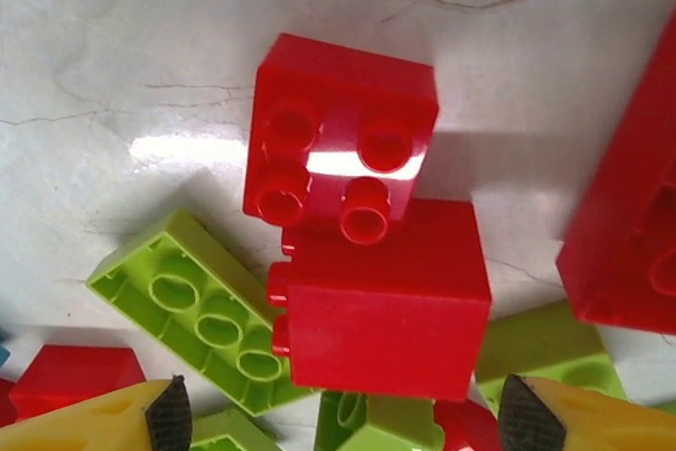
so is the red lego located at 658,256 left of the tool tip or what
Write 1 for yes and 0 for no.
Answer: 0
Robot, how far are your fingertips from the small lime green brick located at 175,280?
Answer: around 6.1 centimetres
From the tips of the fingers, how far forward along the approach axis is the red lego located at 658,256?
Answer: around 1.4 centimetres
